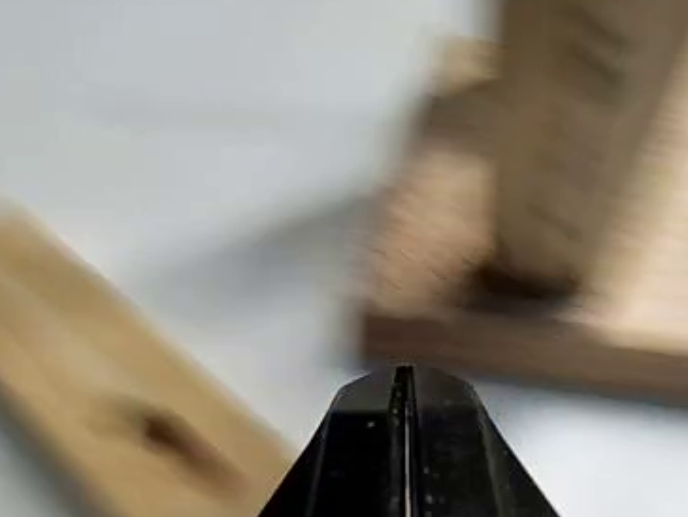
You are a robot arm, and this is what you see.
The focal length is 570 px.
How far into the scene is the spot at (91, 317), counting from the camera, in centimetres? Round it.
15 centimetres
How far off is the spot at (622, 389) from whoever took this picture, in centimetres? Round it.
13 centimetres
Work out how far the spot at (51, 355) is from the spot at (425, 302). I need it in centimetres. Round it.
9 centimetres
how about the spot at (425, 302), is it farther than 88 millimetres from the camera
yes
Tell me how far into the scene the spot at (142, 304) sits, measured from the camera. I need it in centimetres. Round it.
17 centimetres
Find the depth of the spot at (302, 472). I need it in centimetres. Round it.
7 centimetres
